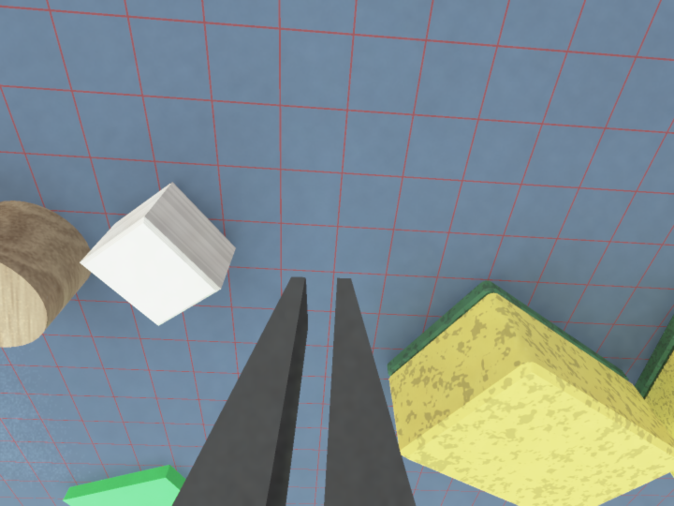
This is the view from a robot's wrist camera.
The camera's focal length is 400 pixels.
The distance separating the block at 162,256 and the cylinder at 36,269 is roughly 1.5 inches.
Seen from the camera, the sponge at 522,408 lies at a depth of 4.7 inches.
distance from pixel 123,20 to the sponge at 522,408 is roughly 6.0 inches
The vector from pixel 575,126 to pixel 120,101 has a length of 5.0 inches.
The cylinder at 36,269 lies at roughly 4.4 inches from the camera.
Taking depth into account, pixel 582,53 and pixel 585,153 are 1.1 inches apart.
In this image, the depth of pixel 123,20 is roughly 3.9 inches.
